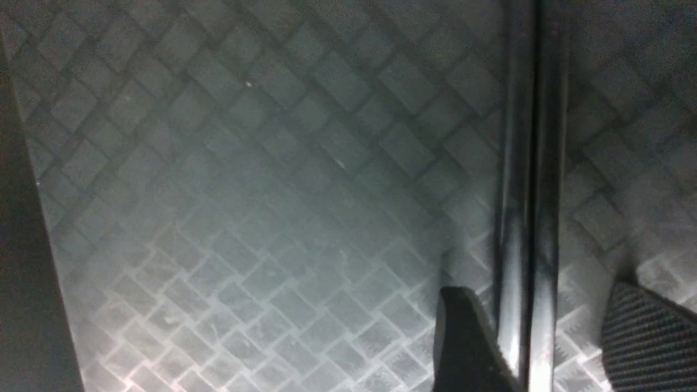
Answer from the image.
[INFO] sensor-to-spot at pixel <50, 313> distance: 14.6 cm
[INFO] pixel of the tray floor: <272, 218>
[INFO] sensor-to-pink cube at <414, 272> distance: not visible
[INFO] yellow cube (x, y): yellow cube not visible
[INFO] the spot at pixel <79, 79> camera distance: 12.7 cm
